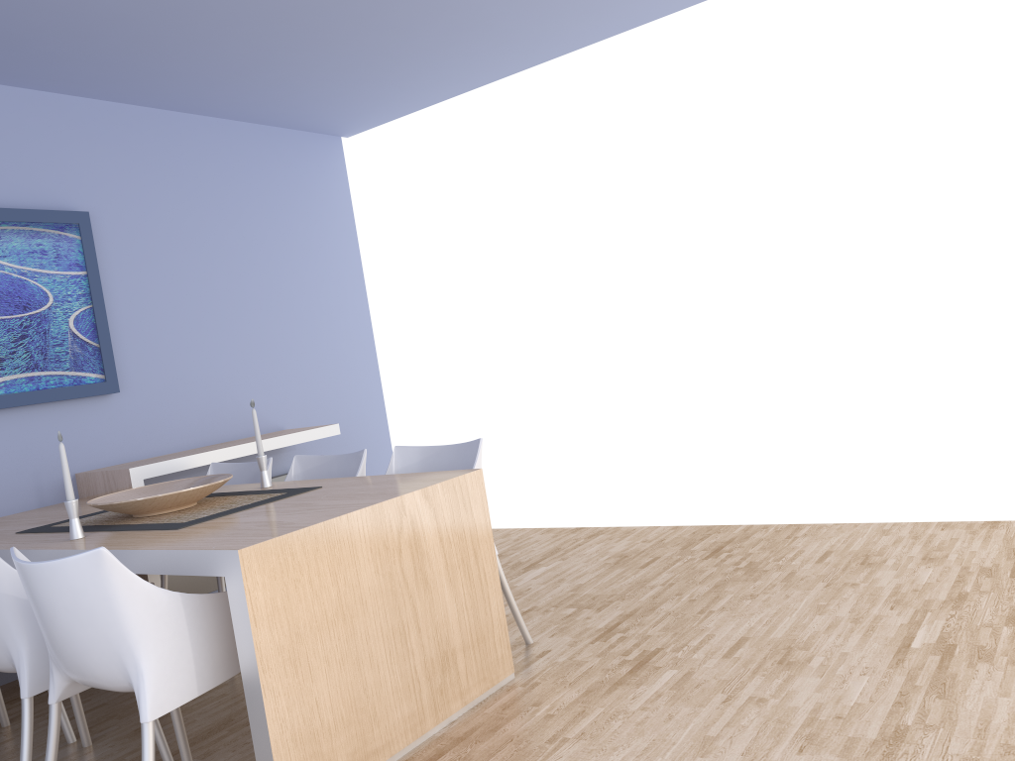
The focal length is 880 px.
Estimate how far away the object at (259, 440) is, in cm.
341.1
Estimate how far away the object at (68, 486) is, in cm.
279.1
